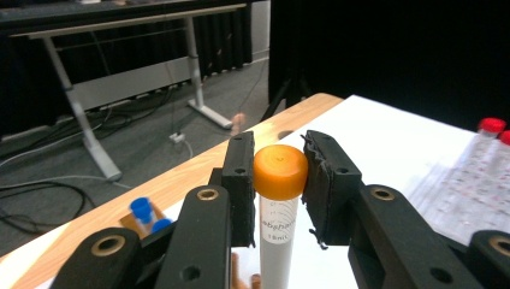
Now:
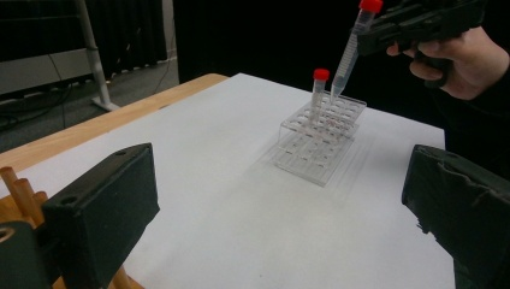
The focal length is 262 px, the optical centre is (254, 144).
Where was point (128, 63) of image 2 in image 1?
[218, 66]
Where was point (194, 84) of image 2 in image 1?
[305, 106]
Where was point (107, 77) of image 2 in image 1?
[201, 81]
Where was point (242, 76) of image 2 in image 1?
[357, 99]
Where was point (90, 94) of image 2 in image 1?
[186, 96]
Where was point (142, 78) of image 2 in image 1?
[230, 81]
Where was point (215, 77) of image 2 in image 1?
[326, 98]
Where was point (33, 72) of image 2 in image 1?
[147, 79]
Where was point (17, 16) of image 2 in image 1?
[138, 31]
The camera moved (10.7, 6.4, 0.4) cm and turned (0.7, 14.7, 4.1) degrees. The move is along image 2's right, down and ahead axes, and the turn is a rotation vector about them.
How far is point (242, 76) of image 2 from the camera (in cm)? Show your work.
Same point in image 1: (357, 99)
Lens distortion: small
Corrected for the turn = (357, 99) rotated by (-0.7, -14.7, -4.1) degrees = (282, 100)
Shift in x = 282 - 242 = 40 px
Pixels from centre = 282 - 254 = 28 px
Depth = (focal length · move right - pixels from centre · move ahead) / shift = (262 · 10.7 - 28 · 0.4) / 40 = (2803.4 - 11.2) / 40 = 2792.2 / 40 = 69.8 cm
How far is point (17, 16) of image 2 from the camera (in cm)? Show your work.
Same point in image 1: (138, 31)
Lens distortion: small
Corrected for the turn = (138, 31) rotated by (-0.7, -14.7, -4.1) degrees = (36, 28)
Shift in x = 36 - 17 = 19 px
Pixels from centre = 36 - 254 = -218 px
Depth = (focal length · move right - pixels from centre · move ahead) / shift = (262 · 10.7 - (-218) · 0.4) / 19 = (2803.4 - (-87.2)) / 19 = 2890.6 / 19 = 152.1 cm
